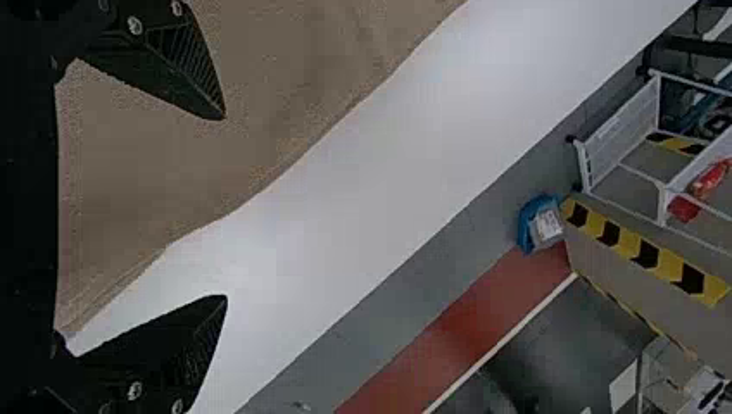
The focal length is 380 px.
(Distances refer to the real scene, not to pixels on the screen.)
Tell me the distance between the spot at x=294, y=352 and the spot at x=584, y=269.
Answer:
253 centimetres
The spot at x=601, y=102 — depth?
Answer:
185 centimetres
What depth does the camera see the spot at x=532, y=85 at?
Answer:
40 centimetres
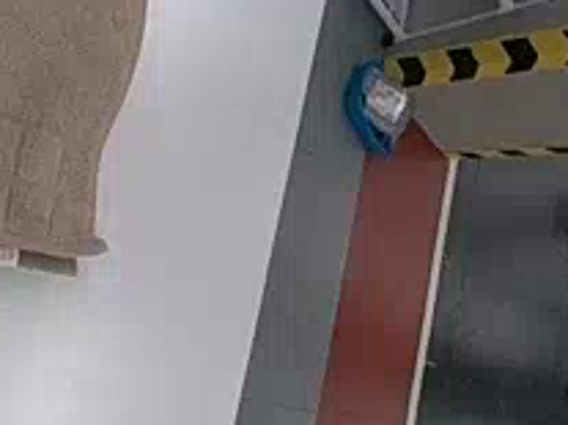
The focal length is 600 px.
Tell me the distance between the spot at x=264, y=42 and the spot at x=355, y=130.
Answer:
187 centimetres
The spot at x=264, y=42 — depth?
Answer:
48 centimetres
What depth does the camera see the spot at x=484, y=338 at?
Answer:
377 centimetres
